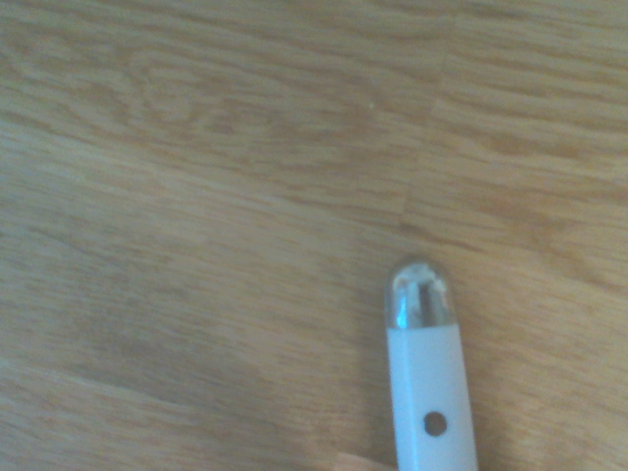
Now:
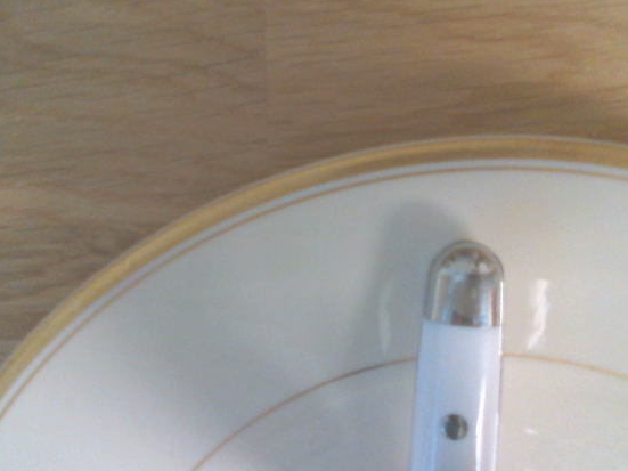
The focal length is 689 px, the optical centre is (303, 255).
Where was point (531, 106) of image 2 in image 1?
out of view
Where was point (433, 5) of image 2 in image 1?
out of view
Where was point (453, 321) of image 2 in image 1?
moved
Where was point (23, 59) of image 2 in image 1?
out of view
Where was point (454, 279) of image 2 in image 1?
moved
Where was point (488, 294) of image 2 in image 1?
moved
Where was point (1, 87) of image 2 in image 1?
out of view
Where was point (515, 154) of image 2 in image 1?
out of view
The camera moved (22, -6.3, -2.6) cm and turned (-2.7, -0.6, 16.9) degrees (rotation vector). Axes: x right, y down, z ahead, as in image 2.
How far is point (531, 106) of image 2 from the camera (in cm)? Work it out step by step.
In image 1: out of view, so can't triangulate
Estimated depth ~ 15.2 cm
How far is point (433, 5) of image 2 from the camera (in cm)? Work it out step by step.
In image 1: out of view, so can't triangulate
Estimated depth ~ 15.1 cm
